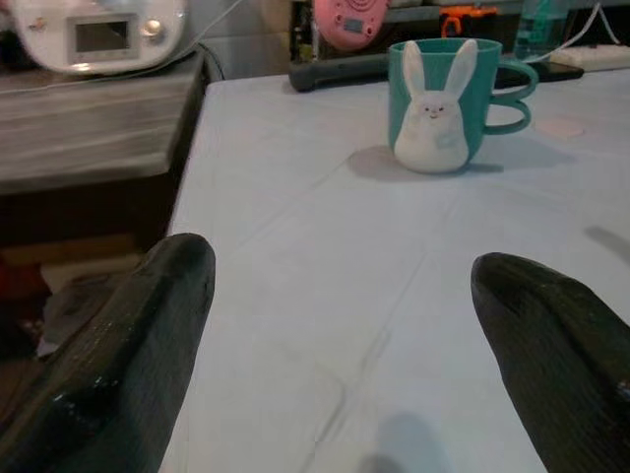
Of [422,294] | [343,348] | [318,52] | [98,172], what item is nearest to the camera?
[343,348]

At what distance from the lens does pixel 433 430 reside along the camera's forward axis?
0.154 m

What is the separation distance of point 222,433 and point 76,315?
2.639 ft

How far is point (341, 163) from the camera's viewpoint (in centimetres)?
35.8

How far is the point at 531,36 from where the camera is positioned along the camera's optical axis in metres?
0.637

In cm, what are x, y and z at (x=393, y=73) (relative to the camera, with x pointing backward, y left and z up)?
(-29.9, -5.7, 12.4)

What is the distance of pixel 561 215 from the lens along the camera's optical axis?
268 millimetres

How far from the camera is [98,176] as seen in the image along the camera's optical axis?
38.1 cm

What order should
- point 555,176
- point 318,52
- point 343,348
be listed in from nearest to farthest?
1. point 343,348
2. point 555,176
3. point 318,52

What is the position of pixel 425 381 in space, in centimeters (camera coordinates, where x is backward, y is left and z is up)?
(-17.1, -4.7, -6.3)

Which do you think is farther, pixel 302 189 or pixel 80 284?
pixel 80 284

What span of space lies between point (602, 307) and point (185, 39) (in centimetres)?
80.1

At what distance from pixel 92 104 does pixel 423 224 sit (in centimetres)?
52.1

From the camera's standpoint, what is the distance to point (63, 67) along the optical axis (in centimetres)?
65.0

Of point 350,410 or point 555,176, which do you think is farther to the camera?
point 555,176

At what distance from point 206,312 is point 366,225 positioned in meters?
0.186

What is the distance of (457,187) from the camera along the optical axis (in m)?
0.306

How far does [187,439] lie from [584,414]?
0.141m

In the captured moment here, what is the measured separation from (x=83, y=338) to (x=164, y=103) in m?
0.546

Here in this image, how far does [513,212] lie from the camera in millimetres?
274

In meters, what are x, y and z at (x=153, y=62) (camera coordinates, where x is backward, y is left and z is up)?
(-0.666, 0.279, 0.296)

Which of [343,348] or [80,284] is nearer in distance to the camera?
[343,348]

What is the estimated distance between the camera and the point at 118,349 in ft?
0.189
